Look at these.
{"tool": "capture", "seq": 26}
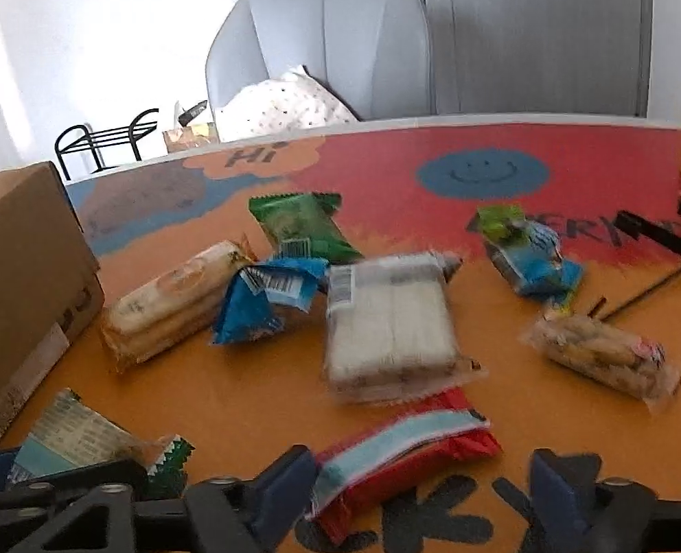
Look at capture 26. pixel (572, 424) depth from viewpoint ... 17.0 cm
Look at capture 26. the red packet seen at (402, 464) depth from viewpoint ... 15.7 cm
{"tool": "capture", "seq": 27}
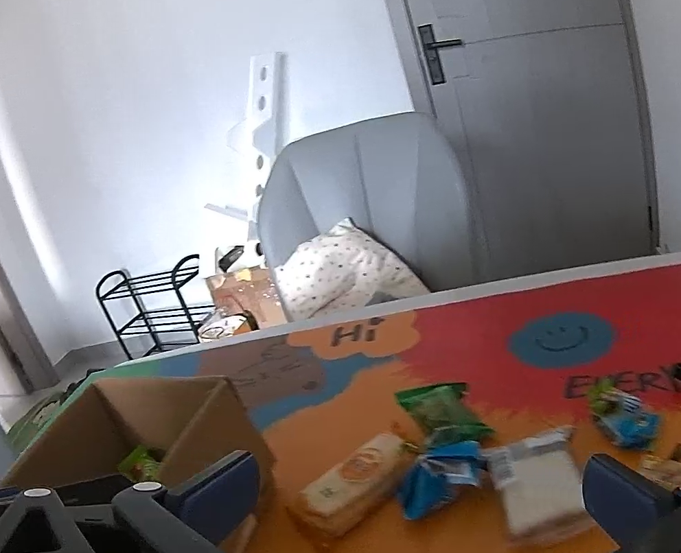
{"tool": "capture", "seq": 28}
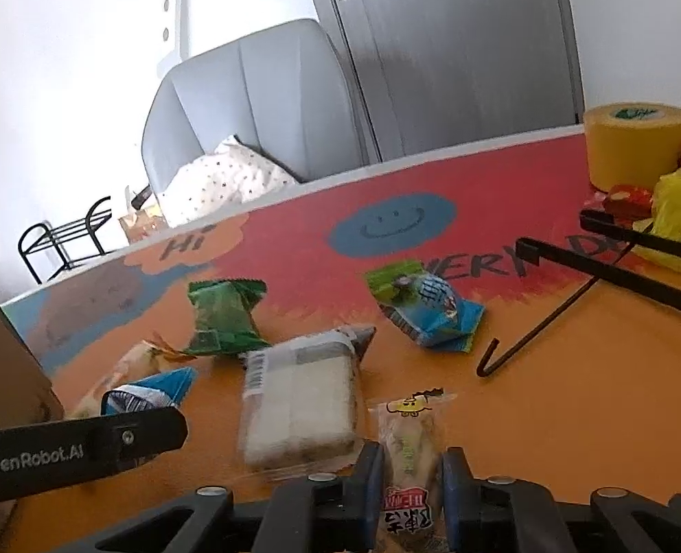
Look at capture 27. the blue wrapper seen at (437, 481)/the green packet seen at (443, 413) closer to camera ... the blue wrapper
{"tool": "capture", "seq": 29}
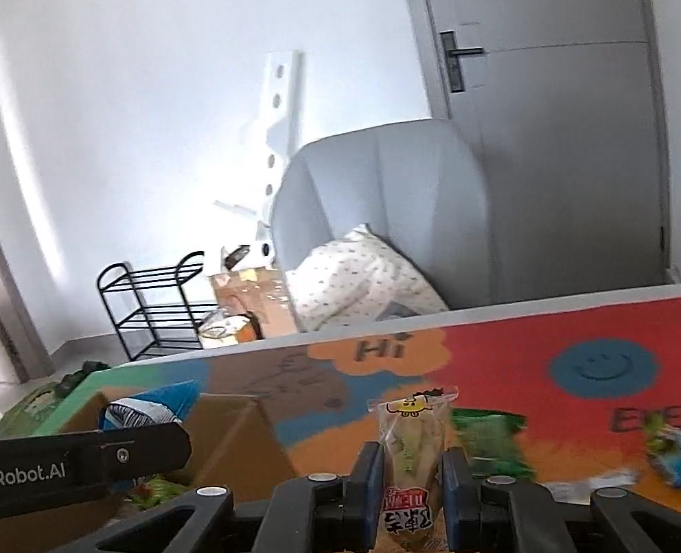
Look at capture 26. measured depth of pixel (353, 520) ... 15.9 cm
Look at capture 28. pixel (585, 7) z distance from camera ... 136.5 cm
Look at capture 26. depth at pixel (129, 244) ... 37.7 cm
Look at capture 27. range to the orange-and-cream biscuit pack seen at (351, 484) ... 31.1 cm
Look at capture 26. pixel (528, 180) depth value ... 33.2 cm
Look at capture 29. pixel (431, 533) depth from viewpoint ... 11.0 cm
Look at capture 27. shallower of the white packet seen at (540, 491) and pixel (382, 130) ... the white packet seen at (540, 491)
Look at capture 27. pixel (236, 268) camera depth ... 203.1 cm
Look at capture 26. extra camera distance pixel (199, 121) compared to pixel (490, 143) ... 149.3 cm
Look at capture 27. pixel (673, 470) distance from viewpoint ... 23.1 cm
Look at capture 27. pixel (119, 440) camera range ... 40.4 cm
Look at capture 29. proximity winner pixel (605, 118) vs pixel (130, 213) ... pixel (605, 118)
